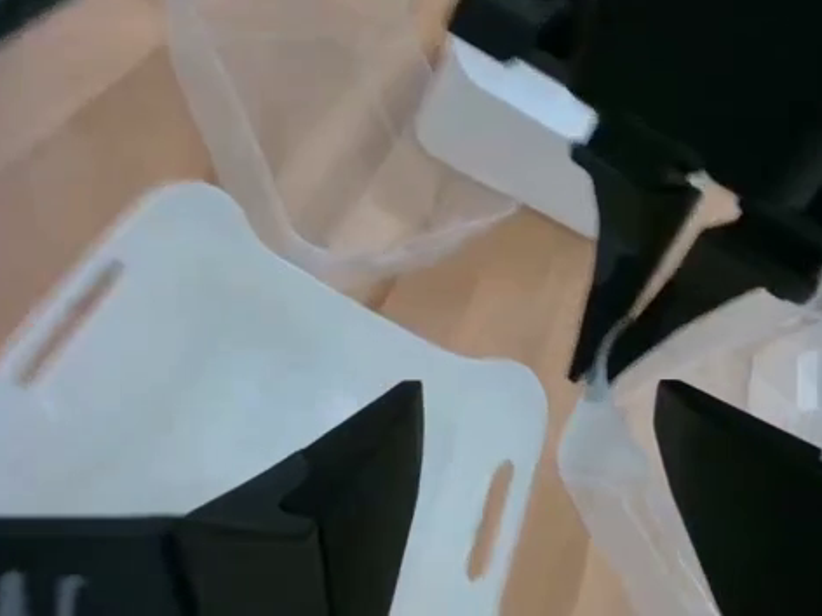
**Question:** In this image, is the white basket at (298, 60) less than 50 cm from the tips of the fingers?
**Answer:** Yep.

